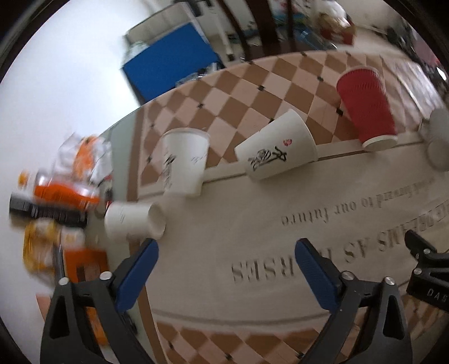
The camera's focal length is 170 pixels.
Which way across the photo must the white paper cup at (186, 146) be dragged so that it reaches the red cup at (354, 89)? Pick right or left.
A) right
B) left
A) right
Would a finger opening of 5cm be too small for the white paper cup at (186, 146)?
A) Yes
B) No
A) Yes
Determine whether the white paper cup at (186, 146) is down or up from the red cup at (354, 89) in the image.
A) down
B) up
A) down
